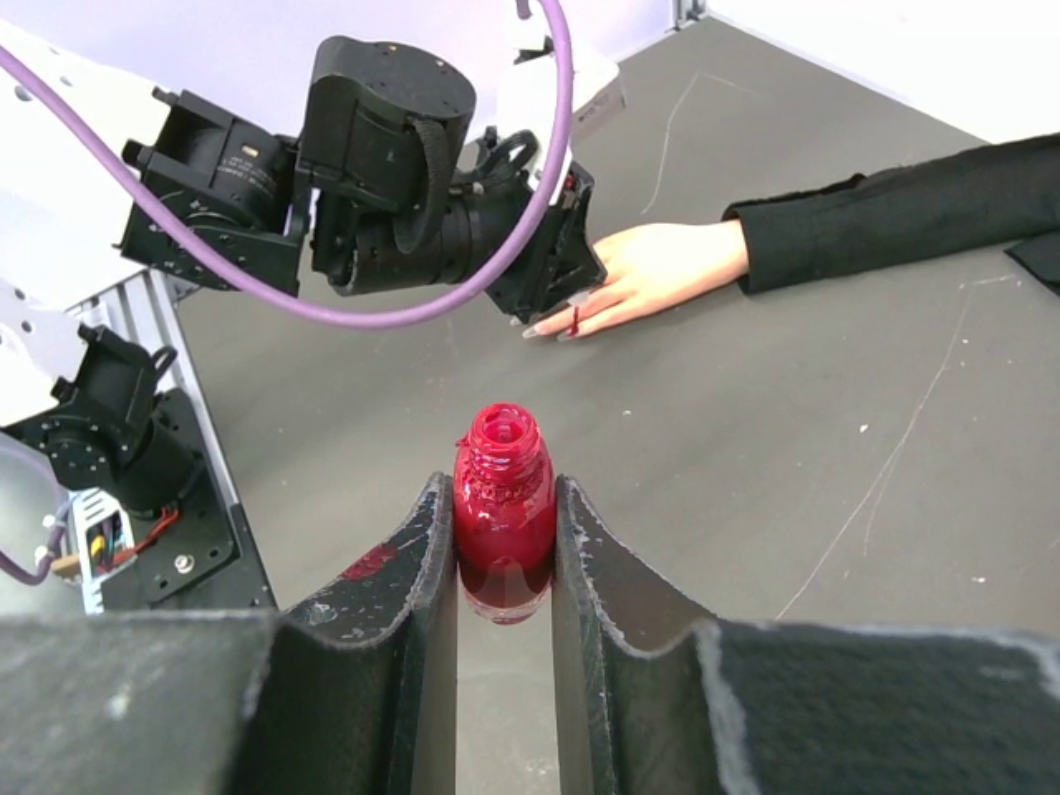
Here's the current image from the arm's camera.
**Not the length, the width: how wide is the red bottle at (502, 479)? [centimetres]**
1.9 cm

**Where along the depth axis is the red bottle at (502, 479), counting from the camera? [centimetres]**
11.7 cm

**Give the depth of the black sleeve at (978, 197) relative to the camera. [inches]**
19.1 in

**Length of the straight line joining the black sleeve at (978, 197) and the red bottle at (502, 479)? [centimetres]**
53.2 cm

